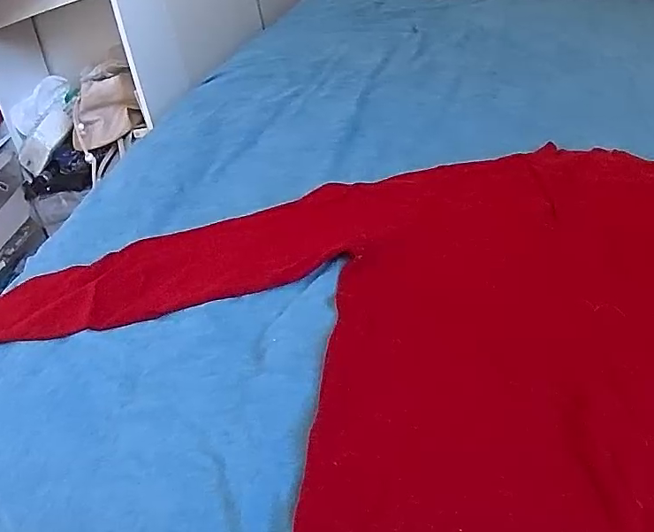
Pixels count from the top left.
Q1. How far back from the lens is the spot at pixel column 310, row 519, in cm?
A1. Around 36.4 cm.

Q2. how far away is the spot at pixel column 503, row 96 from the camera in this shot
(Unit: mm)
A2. Around 854 mm.

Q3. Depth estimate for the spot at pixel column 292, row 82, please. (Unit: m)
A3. Around 1.000 m.

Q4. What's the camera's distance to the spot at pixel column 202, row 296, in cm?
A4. Around 56.9 cm.

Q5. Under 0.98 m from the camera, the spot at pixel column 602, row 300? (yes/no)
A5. Yes.

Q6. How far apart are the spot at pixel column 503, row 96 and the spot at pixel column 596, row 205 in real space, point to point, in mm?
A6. Around 323 mm.

